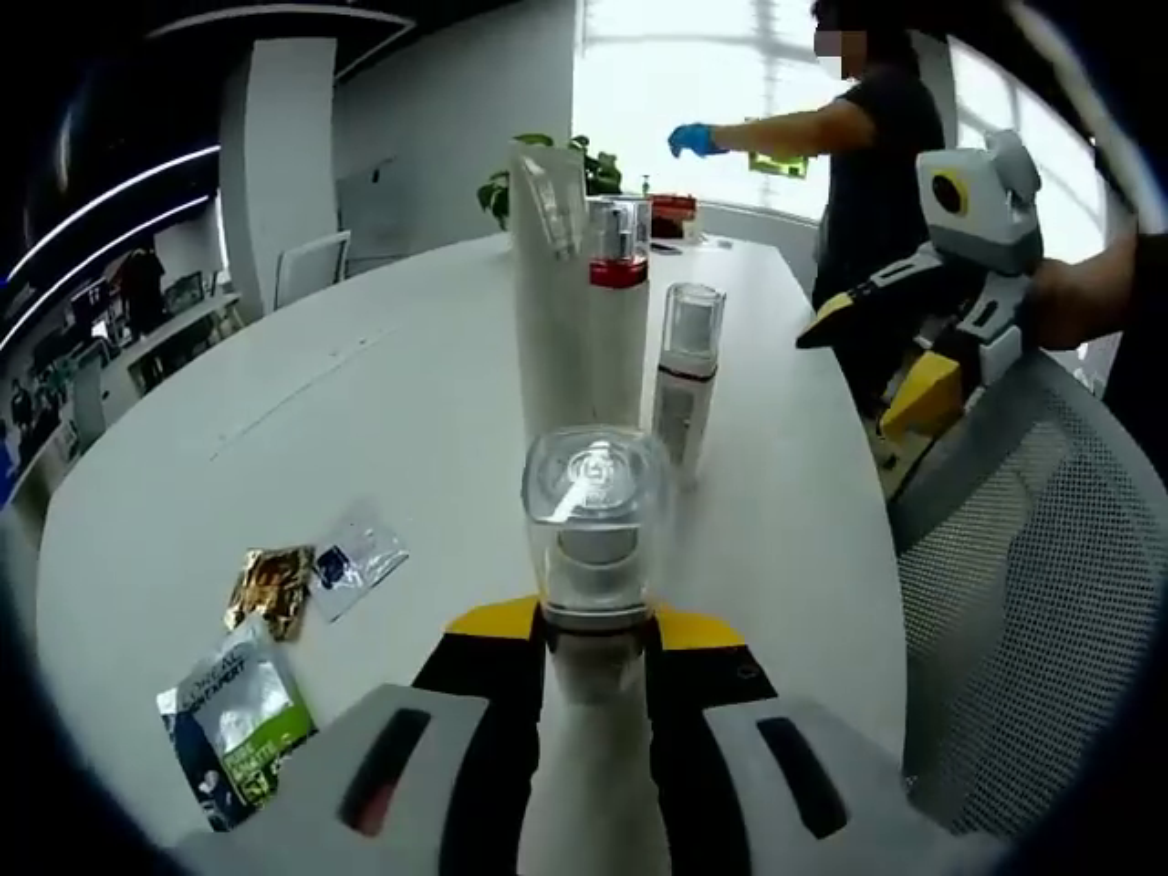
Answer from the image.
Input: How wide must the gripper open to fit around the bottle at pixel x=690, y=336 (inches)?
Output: Roughly 1.1 in.
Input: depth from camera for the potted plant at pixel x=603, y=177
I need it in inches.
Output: Roughly 31.0 in.
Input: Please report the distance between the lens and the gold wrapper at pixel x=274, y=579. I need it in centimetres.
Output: Roughly 16.1 cm.
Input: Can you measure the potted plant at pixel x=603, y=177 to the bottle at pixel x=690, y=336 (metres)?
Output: Roughly 0.843 m.
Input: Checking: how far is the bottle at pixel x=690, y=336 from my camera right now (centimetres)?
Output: Roughly 17.9 cm.
